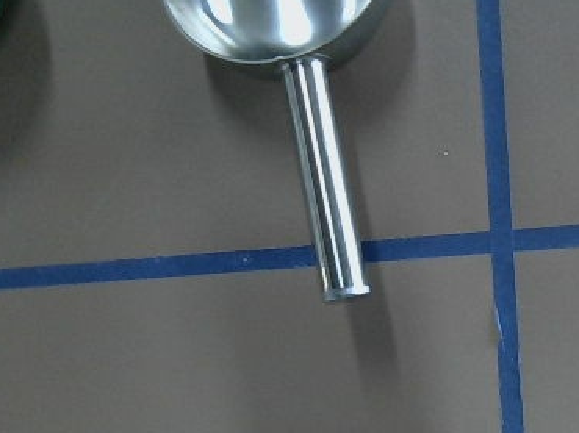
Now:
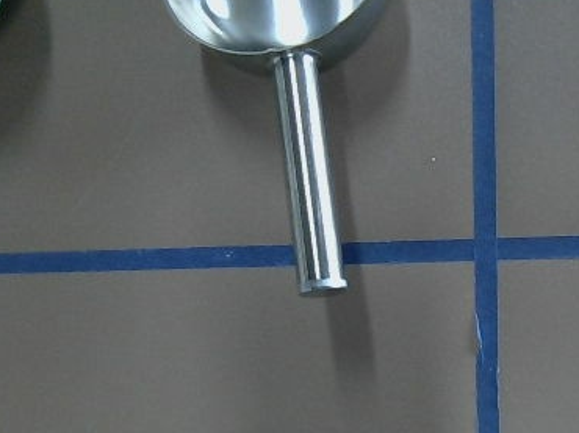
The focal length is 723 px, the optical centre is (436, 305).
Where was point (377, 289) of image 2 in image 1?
[396, 287]
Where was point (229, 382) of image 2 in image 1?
[254, 384]
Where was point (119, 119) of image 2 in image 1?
[125, 127]
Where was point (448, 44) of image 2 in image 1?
[454, 35]
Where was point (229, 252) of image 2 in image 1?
[245, 256]
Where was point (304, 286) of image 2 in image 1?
[328, 295]
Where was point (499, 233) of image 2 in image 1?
[515, 225]
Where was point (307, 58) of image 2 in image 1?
[316, 63]
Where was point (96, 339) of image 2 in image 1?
[119, 349]
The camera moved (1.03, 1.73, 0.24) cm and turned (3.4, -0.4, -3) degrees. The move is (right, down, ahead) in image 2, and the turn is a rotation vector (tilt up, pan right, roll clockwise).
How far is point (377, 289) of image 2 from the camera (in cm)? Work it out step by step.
Same point in image 1: (396, 287)
Lens distortion: small
Without the rotation = (396, 287) rotated by (-3.4, 0.4, 3) degrees = (401, 328)
Shift in y = 328 − 289 = 39 px
Pixels from centre = 328 − 305 = 23 px
Depth = (focal length × move down − pixels from centre × move ahead) ÷ shift = (723 × 1.73 − 23 × 0.24) ÷ 39 = (1250.79 − 5.52) ÷ 39 = 1245.27 ÷ 39 = 31.9 cm
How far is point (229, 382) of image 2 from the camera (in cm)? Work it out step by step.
Same point in image 1: (254, 384)
Lens distortion: small
Without the rotation = (254, 384) rotated by (-3.4, 0.4, 3) degrees = (253, 418)
Shift in y = 418 − 382 = 36 px
Pixels from centre = 418 − 305 = 113 px
Depth = (focal length × move down − pixels from centre × move ahead) ÷ shift = (723 × 1.73 − 113 × 0.24) ÷ 36 = (1250.79 − 27.12) ÷ 36 = 1223.67 ÷ 36 = 34.0 cm
